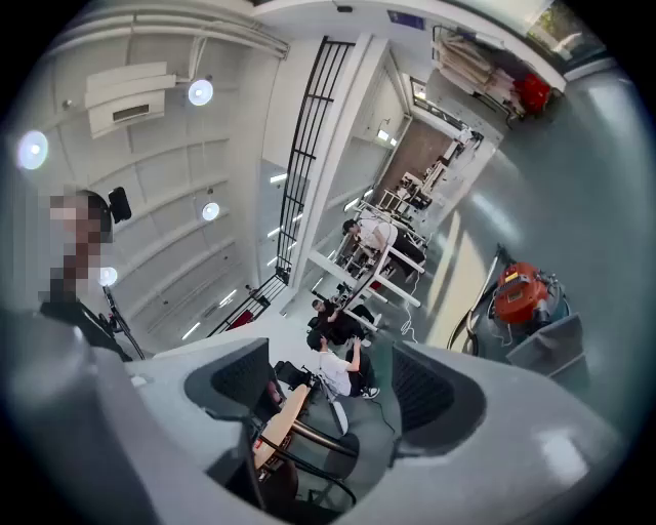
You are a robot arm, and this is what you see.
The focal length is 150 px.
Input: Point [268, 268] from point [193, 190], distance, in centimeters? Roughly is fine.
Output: 560 cm.
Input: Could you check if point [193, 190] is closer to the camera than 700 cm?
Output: Yes.
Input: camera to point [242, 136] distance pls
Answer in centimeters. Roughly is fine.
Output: 328 cm.
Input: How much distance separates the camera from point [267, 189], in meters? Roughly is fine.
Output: 5.39 m.
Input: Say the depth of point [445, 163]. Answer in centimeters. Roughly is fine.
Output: 515 cm.
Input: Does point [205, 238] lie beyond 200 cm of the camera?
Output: Yes.
